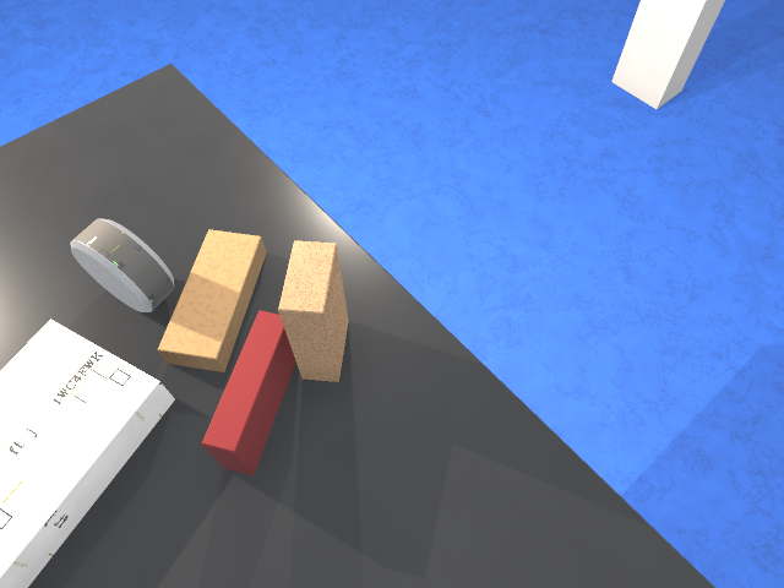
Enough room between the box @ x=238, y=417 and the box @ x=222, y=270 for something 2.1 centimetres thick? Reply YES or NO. YES.
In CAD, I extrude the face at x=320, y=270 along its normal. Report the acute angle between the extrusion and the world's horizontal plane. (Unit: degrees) 90
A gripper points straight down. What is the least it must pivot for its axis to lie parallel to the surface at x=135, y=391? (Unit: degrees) 90
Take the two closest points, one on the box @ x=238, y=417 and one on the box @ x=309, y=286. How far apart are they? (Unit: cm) 0.6
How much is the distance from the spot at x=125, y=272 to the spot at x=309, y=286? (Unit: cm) 16.6
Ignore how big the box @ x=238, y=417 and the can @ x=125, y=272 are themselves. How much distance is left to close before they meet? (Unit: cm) 9.3
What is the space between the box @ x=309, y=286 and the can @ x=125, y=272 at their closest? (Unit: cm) 11.8
